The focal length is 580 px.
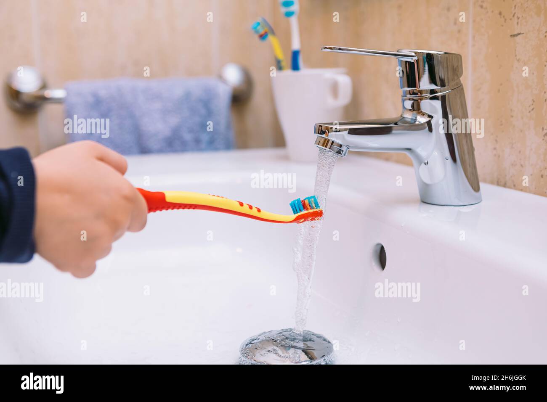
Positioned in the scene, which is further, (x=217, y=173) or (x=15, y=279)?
(x=217, y=173)

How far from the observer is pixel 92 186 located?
336mm

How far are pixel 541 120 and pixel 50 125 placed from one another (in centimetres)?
89

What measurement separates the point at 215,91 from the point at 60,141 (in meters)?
0.32

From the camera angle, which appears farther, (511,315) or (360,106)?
(360,106)

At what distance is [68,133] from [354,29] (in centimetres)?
55

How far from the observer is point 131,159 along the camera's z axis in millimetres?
1004

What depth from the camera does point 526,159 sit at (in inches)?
23.2

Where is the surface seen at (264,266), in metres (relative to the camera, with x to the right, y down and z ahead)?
(-0.01, 0.08, 0.73)

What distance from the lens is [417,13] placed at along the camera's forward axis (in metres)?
0.75

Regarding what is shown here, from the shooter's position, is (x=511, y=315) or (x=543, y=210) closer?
(x=511, y=315)

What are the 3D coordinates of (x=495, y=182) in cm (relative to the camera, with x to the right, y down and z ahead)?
(25, -2, 65)

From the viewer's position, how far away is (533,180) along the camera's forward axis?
0.59 metres

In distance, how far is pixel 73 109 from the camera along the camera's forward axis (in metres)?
1.03

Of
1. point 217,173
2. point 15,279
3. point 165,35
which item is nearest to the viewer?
point 15,279

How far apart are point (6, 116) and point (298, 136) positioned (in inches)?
22.8

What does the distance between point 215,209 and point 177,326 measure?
0.66 feet

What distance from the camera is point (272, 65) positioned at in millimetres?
1189

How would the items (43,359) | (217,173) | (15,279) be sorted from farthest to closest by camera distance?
(217,173) → (15,279) → (43,359)

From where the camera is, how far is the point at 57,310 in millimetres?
604

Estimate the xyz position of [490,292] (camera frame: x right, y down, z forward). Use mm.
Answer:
(153, 65, 410)

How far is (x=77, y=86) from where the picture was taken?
1.03m

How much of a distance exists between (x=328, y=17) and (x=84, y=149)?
724mm
